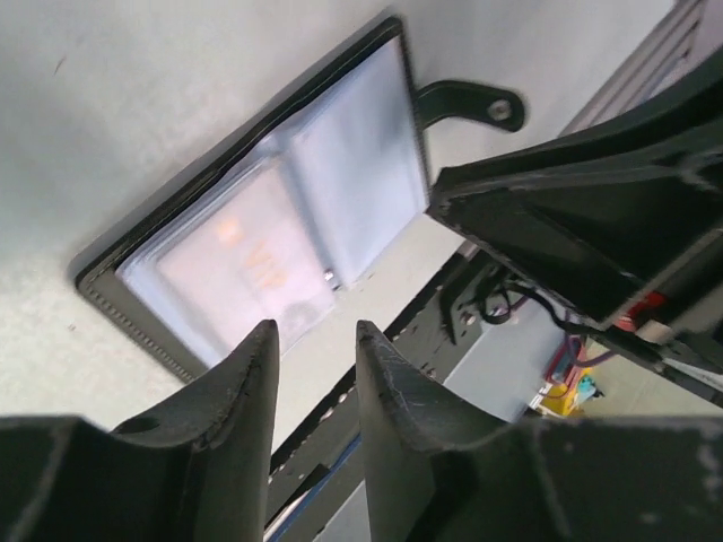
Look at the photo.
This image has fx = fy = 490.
Tell me the distance from the camera to pixel (650, 124).
Options: 0.190 m | 0.107 m | 0.336 m

0.190 m

What's the depth to pixel (472, 288)?
Options: 0.245 m | 0.363 m | 0.539 m | 0.799 m

0.363 m

From where this photo was taken, how far away is pixel (597, 285)?
Options: 0.099 m | 0.050 m | 0.196 m

0.196 m

Distance of pixel (632, 61) from camera < 0.8 m?
Options: Yes | No

Yes

